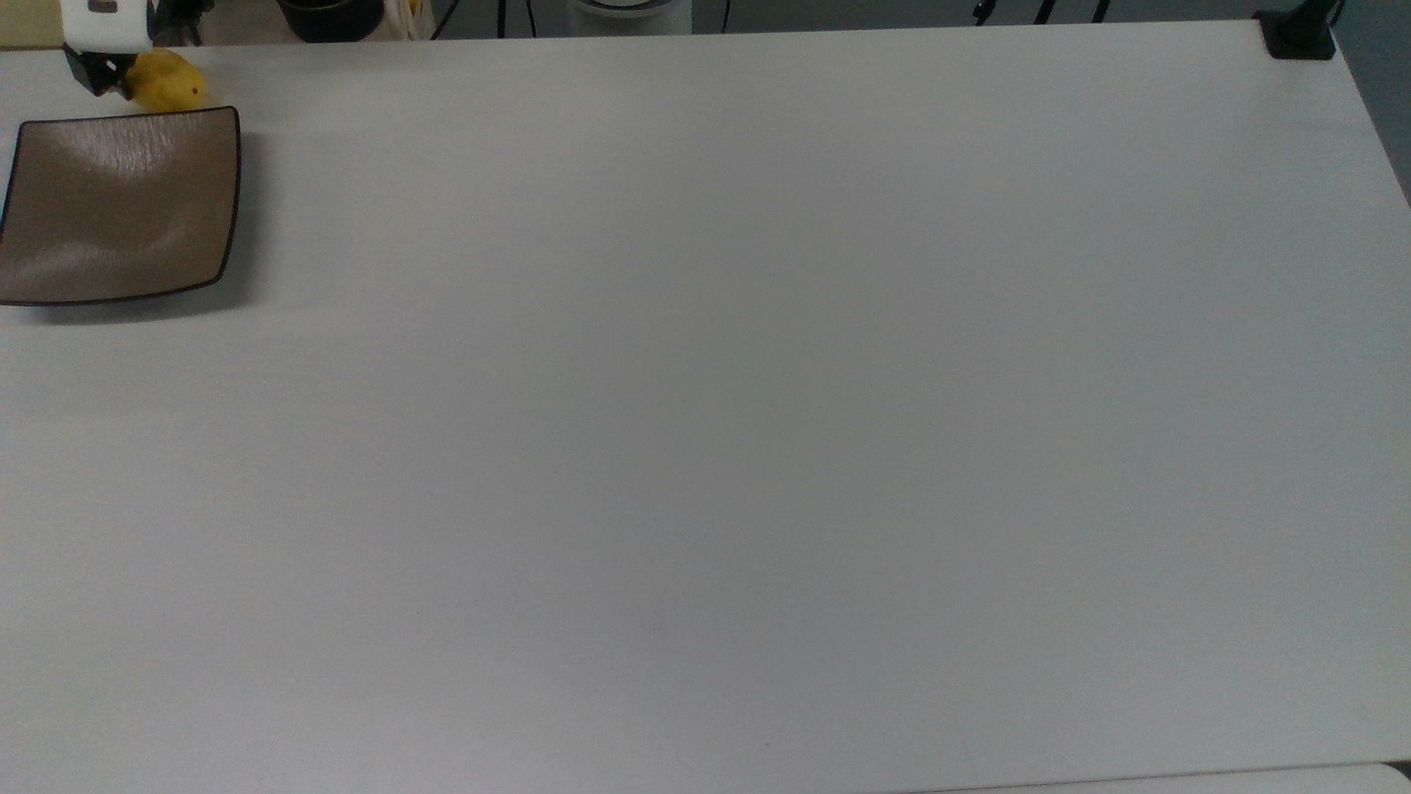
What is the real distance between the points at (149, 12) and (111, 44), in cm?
4.3
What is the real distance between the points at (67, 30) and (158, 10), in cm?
9.7
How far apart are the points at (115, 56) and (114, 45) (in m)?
0.139
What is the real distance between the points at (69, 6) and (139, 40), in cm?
5.5
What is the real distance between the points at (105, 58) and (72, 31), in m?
0.153
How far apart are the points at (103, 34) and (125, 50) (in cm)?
1.9
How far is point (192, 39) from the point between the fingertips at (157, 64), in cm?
4.4
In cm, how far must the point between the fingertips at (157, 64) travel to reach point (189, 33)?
4.6
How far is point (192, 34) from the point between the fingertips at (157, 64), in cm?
4.9
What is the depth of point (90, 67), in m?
0.919
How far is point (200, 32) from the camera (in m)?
1.029
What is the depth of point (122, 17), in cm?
82.8
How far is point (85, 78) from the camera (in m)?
0.948
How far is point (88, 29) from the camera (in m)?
0.821
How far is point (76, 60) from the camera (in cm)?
91.4
